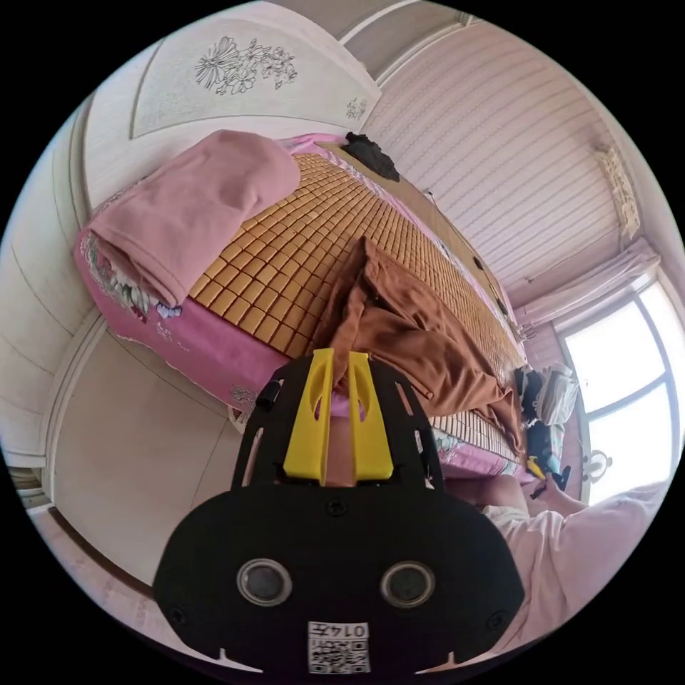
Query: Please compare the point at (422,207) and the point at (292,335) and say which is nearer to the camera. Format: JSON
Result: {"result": "point at (292,335)"}
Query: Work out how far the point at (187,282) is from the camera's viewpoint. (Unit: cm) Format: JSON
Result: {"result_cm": 20.9}
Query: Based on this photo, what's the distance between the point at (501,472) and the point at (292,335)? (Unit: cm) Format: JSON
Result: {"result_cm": 97.2}
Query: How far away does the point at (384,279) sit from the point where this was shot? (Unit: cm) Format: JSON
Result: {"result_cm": 46.2}
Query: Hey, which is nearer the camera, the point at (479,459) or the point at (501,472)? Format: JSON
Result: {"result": "point at (479,459)"}
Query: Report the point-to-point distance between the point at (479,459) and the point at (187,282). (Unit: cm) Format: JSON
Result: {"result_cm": 84.0}
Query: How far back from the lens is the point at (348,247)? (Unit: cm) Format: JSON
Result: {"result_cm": 47.8}
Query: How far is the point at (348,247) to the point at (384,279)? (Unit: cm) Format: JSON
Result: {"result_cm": 12.7}
